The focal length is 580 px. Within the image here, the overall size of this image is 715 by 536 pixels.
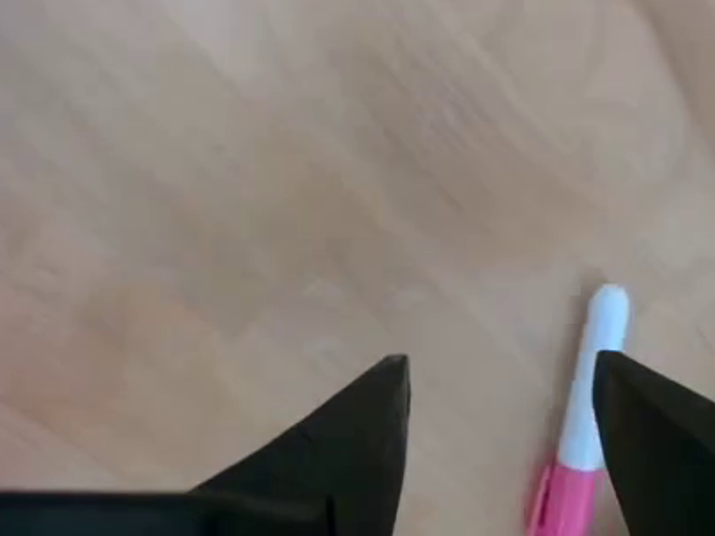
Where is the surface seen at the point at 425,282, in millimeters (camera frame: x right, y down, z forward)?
(18, 4, 147)

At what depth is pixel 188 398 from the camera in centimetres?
15.3

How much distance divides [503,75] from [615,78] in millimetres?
28

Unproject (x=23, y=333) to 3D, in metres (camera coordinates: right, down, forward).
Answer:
(-0.077, 0.015, 0.147)

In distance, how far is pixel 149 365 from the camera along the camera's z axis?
0.492 feet

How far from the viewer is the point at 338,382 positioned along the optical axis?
0.155 metres

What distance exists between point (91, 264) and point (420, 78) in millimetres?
87

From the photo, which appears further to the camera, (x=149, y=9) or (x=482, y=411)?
(x=482, y=411)

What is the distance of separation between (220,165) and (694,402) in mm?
108

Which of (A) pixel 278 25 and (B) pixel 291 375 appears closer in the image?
(A) pixel 278 25

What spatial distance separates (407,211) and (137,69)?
0.067 m

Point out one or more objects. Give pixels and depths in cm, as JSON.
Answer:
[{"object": "pink cap", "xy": [565, 519], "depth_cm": 16.4}]

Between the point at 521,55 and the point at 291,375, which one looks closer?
the point at 521,55

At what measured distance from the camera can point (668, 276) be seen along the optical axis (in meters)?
0.148

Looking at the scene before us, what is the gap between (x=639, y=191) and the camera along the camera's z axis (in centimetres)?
14.1

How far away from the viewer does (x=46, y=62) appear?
0.130 meters

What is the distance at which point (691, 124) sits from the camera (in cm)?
13.7

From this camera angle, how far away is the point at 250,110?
13.5 centimetres
